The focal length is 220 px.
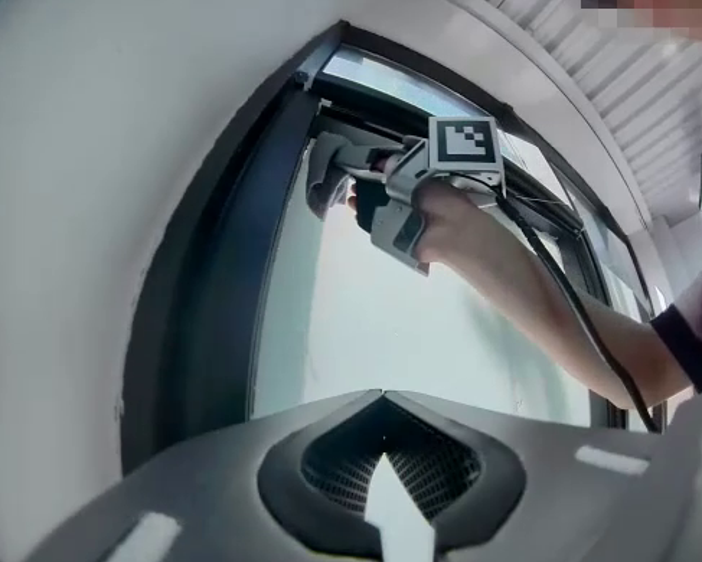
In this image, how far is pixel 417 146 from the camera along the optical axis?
0.583 ft

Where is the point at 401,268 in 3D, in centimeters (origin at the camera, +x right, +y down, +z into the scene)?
(7.5, -1.9, 31.9)

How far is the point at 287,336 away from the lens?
0.241 meters

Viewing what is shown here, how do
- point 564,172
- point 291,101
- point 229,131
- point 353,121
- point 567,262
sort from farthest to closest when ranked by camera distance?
point 564,172 > point 567,262 > point 353,121 > point 291,101 > point 229,131

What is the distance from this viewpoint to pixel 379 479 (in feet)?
0.665

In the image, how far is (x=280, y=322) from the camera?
9.63 inches

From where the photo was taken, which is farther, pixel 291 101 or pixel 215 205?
pixel 291 101

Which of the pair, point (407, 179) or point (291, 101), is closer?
point (407, 179)

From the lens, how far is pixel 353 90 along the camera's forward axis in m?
0.289

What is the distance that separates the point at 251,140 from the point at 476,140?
23.5cm

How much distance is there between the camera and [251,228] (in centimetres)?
18.2

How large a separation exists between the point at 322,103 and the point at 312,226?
0.202 metres

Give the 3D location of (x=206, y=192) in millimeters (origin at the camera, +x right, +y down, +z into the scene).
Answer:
(-129, -78, 171)

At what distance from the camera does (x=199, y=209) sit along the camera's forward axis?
0.163 m

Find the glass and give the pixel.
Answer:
(388,326)

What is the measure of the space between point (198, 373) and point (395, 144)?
0.439 meters

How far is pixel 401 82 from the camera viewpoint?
0.683 meters

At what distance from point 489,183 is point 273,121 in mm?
268
